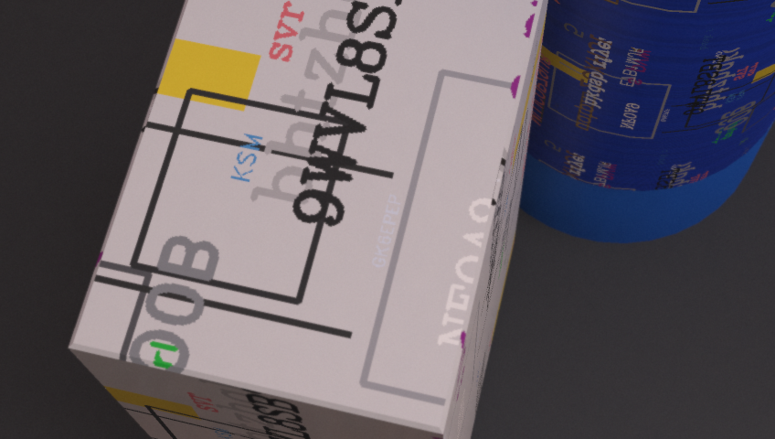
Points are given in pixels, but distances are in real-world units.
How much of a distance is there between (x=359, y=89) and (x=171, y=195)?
0.038 meters

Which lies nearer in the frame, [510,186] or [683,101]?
[510,186]

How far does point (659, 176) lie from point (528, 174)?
0.132ft

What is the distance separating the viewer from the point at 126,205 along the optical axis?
0.232m

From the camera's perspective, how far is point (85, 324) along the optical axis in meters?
0.224

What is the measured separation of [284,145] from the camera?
235mm

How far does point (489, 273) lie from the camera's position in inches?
10.40

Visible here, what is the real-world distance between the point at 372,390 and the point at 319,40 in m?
0.065

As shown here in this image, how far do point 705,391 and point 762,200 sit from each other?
0.061 meters

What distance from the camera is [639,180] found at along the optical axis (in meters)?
0.353

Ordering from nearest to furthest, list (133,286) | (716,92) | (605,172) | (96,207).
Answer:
(133,286)
(716,92)
(605,172)
(96,207)

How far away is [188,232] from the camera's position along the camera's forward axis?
229 mm

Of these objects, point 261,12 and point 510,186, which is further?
point 510,186

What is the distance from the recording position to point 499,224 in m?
0.263

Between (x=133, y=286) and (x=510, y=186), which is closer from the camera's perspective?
(x=133, y=286)

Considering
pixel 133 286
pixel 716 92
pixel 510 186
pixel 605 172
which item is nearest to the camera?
pixel 133 286

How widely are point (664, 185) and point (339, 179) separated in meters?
0.149

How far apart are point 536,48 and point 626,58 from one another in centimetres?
3.9

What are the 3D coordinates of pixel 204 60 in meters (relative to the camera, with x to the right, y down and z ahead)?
(-0.033, -0.028, 0.241)

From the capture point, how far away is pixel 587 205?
37.4 cm

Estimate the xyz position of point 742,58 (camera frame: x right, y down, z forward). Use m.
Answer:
(0.077, -0.035, 0.294)

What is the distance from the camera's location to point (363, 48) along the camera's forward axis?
241mm

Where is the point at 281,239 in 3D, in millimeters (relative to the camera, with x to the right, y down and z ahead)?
(-18, 3, 228)
